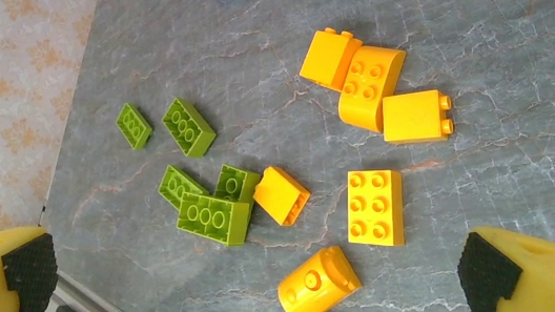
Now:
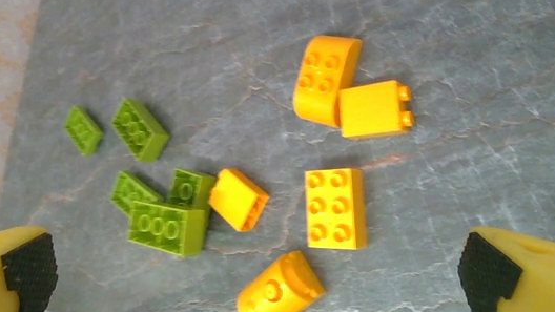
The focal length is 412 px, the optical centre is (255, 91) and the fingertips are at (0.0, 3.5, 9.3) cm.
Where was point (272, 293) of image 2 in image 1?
[313, 282]
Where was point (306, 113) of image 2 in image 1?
[349, 118]
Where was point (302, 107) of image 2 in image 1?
[346, 112]
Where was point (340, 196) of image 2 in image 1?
[380, 195]
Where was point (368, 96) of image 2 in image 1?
[410, 103]
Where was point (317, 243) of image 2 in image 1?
[357, 238]
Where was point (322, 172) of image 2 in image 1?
[363, 173]
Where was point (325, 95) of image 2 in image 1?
[368, 101]
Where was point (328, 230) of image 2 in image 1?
[368, 227]
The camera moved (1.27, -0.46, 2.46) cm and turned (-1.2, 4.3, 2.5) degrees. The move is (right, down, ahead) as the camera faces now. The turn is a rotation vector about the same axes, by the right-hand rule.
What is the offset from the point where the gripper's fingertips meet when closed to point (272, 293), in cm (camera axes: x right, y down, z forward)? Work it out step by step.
Match in image 1: (313, 282)
Lens distortion: small
With the camera's turn undone = (313, 282) rotated by (1.2, -4.3, -2.5) degrees = (289, 268)
Disparity in y = 268 − 293 = -25 px
Pixels from centre = 268 − 91 = 177 px
Depth = (focal length × move down − pixels from centre × move ahead) / disparity = (412 × (-0.46) − 177 × 2.46) / (-25) = (-189.52 − 435.42) / (-25) = -624.94 / (-25) = 25.0 cm
Right of the camera ≈ 1.1 cm
Down from the camera ≈ 12.4 cm
From the fingertips = (right, down, depth) − fingertips = (1.1, 12.4, 25.0) − (0.0, 3.5, 9.3) = (1.1, 8.9, 15.7) cm
If I closed now, would that point be between the fingertips? no
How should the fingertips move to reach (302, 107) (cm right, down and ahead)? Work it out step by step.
Match in image 1: (346, 112)
Lens distortion: small
With the camera's turn undone = (346, 112) rotated by (1.2, -4.3, -2.5) degrees = (315, 100)
Disparity in x = 315 − 302 = 13 px
Pixels from centre = 315 − 255 = 60 px
Depth = (focal length × move right − pixels from centre × move ahead) / disparity = (412 × 1.27 − 60 × 2.46) / 13 = (523.24 − 147.6) / 13 = 375.64 / 13 = 28.9 cm
Right of the camera = (x − centre x) × depth / focal length = (302 − 255) × 28.9 / 412 = 3.3 cm
Down from the camera = (y − centre y) × depth / focal length = (107 − 91) × 28.9 / 412 = 1.1 cm
From the fingertips = (right, down, depth) − fingertips = (3.3, 1.1, 28.9) − (0.0, 3.5, 9.3) = (3.3, -2.4, 19.6) cm
If I closed now, would that point be between the fingertips? no
